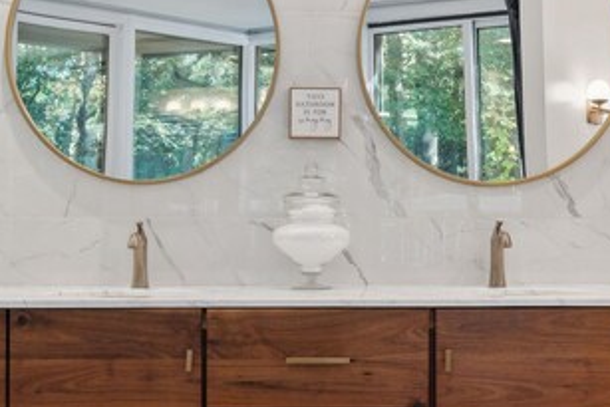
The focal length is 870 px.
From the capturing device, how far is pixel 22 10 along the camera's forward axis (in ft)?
9.13

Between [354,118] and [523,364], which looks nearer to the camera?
[523,364]

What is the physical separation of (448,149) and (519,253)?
1.31ft

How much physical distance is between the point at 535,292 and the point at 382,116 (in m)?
0.73

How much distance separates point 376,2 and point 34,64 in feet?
3.60

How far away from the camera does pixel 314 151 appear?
277 centimetres

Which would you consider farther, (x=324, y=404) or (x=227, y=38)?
(x=227, y=38)

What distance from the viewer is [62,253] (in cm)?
276

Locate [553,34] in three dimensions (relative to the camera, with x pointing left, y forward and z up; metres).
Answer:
(-0.79, 2.76, 0.53)

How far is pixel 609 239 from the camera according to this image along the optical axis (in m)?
2.74

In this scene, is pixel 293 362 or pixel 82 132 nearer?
pixel 293 362

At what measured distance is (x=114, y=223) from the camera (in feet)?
9.09

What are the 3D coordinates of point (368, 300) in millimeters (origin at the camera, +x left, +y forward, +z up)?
(-164, 2230, -251)

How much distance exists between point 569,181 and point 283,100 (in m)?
0.94

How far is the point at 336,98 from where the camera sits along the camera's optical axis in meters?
2.76

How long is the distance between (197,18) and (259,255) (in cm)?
78

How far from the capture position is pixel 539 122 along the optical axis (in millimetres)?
2747

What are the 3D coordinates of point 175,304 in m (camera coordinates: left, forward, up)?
(0.33, 2.24, -0.26)

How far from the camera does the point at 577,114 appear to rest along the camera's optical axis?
274 cm

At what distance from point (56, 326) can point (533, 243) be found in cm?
146

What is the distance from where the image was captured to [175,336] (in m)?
2.24
